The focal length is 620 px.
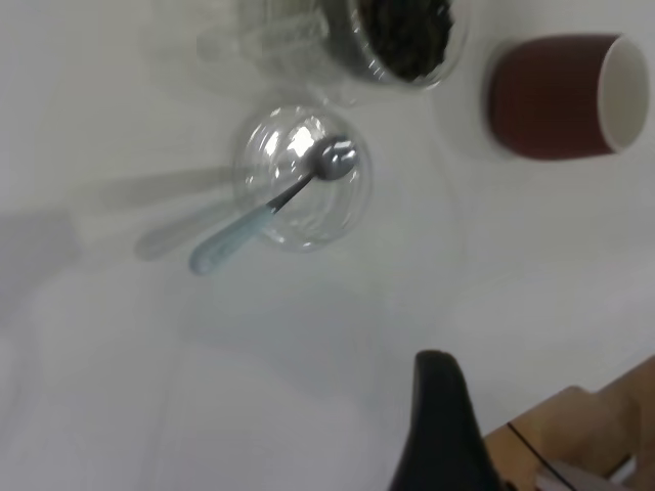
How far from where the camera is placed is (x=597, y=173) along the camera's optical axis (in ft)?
1.95

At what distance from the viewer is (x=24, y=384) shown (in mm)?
285

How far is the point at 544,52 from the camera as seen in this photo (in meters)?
0.44

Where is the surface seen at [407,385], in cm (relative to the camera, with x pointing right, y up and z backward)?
(5.3, -9.6, -45.6)

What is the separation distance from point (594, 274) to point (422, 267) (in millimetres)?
248

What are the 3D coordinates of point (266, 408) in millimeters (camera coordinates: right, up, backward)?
(-41, -93, -375)

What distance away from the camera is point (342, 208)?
0.40m

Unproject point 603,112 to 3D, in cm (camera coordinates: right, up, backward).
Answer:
(17.5, 9.2, -41.2)

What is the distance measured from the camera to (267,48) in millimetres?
349

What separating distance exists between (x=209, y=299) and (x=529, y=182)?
1.005 ft

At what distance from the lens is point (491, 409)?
52.7cm

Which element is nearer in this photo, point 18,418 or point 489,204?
point 18,418

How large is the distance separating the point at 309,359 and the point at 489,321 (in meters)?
0.19

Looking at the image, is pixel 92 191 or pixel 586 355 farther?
pixel 586 355

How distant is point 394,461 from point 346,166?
0.22 m

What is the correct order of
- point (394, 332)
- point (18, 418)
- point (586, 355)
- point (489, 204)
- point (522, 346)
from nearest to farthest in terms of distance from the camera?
point (18, 418) → point (394, 332) → point (489, 204) → point (522, 346) → point (586, 355)

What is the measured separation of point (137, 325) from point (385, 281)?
175 millimetres

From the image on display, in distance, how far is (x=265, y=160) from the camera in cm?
35.5

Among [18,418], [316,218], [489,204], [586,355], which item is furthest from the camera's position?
[586,355]

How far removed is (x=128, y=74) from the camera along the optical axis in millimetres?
301

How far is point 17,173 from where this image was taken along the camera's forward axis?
0.28m

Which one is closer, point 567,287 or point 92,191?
point 92,191

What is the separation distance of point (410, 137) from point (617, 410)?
7.147 feet
